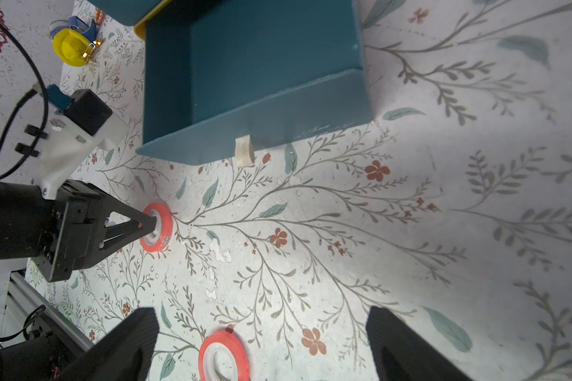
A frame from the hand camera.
Q: What advance is still needed to bring the fingertips level with the red tape near (221, 337)?
A) 0.069 m
B) 0.147 m
C) 0.312 m
A: A
Q: How far apart sideways are the gripper tips and the red tape near (221, 337), and in what direction?
A) 0.037 m to the left
B) 0.037 m to the right
A: A
Q: How big a vertical shift, in the gripper's own frame, aims the gripper at the red tape near (221, 337)?
A) 0.116 m down
B) 0.116 m up
A: A
